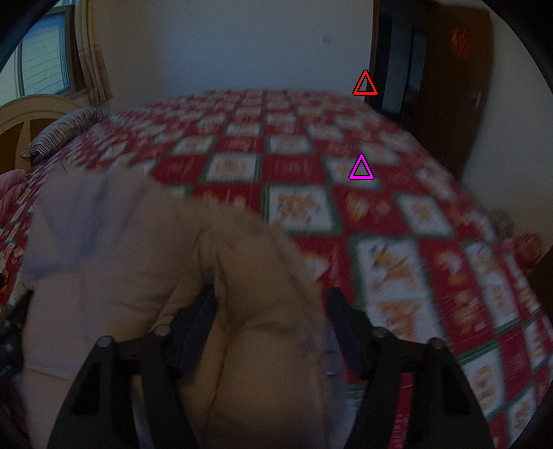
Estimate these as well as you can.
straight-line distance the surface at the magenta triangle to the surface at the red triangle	196 centimetres
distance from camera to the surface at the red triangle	150 centimetres
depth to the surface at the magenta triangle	33 centimetres
